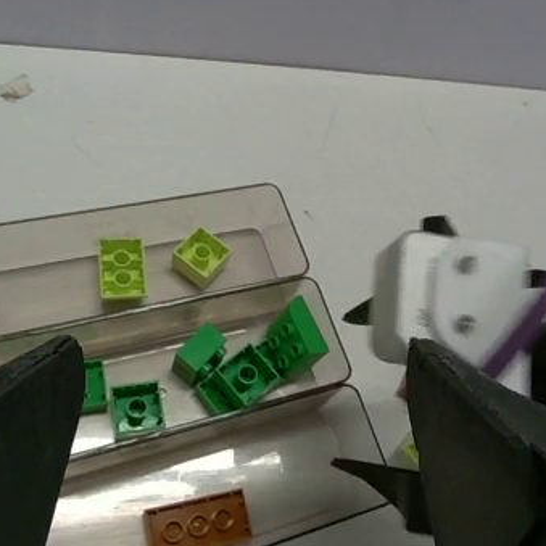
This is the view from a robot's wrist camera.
Going 9 cm along the direction the fingers point: short of the flat orange plate at <195, 525> still?
no

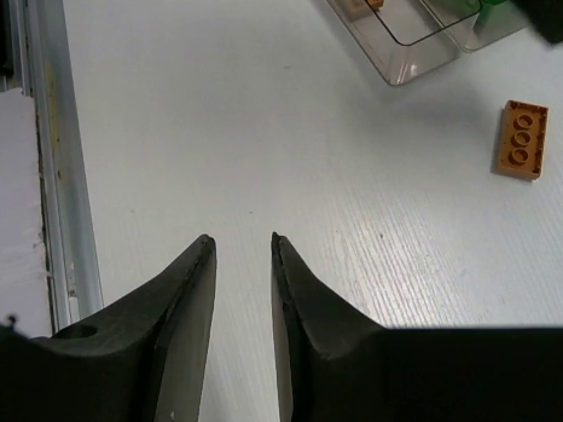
Going 10 cm along the direction the fingers point: short of the metal rail at <57, 139> still?
yes

